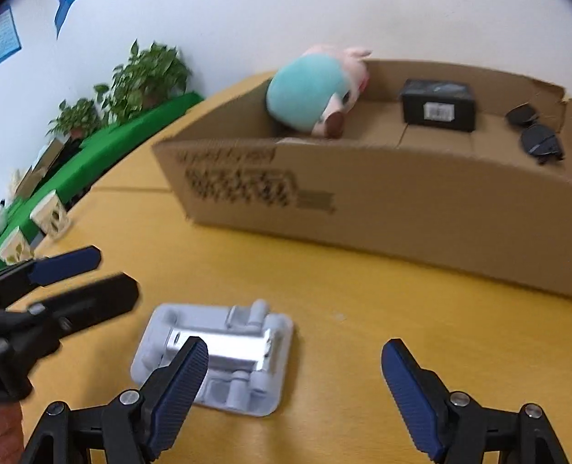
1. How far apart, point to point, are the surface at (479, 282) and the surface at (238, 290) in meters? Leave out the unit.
0.169
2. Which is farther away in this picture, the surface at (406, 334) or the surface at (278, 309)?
surface at (278, 309)
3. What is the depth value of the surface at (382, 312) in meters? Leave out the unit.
0.157
